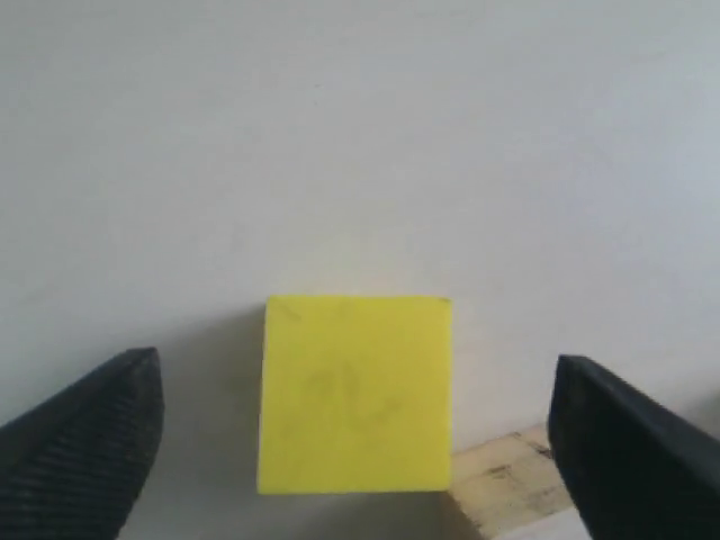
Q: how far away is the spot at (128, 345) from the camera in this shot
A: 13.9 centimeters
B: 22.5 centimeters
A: B: 22.5 centimeters
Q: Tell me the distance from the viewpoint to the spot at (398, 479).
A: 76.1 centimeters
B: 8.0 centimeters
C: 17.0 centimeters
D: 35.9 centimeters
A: C: 17.0 centimeters
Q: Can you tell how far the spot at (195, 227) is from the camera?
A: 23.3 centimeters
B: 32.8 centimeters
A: A: 23.3 centimeters
